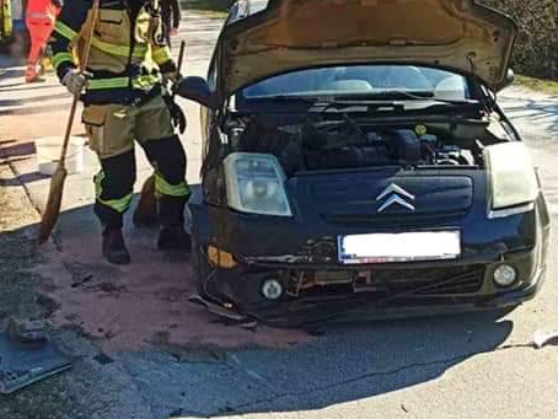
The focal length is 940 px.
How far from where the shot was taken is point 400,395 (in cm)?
395

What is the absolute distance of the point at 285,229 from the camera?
4.22 m

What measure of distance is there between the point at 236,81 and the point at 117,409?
79.2 inches

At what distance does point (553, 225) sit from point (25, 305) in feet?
11.2

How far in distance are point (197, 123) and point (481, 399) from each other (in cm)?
686

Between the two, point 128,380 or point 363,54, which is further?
point 363,54

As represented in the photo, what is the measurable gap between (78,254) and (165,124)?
980 mm

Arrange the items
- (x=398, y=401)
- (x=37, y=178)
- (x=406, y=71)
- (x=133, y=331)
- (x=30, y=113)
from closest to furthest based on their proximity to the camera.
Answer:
1. (x=398, y=401)
2. (x=133, y=331)
3. (x=406, y=71)
4. (x=37, y=178)
5. (x=30, y=113)

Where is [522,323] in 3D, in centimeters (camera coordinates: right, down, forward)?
(118, 55, 461)

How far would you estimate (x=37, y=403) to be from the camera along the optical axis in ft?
12.9

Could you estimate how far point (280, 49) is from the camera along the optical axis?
503cm

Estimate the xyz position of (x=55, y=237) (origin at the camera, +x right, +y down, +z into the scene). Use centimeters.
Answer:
(-148, 18, 630)

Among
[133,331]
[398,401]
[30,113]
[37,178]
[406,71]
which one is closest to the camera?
[398,401]

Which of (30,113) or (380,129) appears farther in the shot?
(30,113)

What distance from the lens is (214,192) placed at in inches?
179

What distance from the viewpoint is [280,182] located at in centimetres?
438

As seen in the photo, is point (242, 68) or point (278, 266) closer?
point (278, 266)

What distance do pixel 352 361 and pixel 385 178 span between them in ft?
2.75

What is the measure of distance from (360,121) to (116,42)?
1.59 m

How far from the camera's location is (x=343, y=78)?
5.51 metres

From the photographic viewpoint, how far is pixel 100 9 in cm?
549

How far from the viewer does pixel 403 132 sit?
196 inches

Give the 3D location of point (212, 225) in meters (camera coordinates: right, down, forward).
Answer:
(-0.32, 0.07, 4.46)
